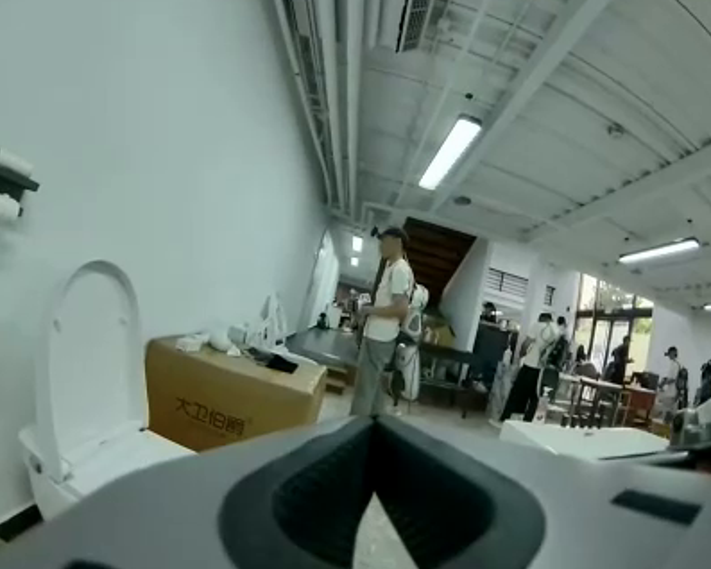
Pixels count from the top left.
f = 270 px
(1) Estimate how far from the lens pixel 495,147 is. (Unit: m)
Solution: Pixel 495,147 sits about 2.28 metres away.
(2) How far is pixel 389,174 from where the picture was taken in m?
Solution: Maybe 3.35 metres.
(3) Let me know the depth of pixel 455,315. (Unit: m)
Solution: 4.07 metres from the camera.
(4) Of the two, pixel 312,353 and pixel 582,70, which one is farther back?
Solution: Pixel 312,353, I'd say.
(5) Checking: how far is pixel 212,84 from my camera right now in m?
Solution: Somewhere near 1.01 metres.
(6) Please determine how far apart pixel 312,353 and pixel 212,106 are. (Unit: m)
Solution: About 3.14 metres.
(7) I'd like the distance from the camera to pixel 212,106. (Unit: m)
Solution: Its depth is about 1.08 metres.
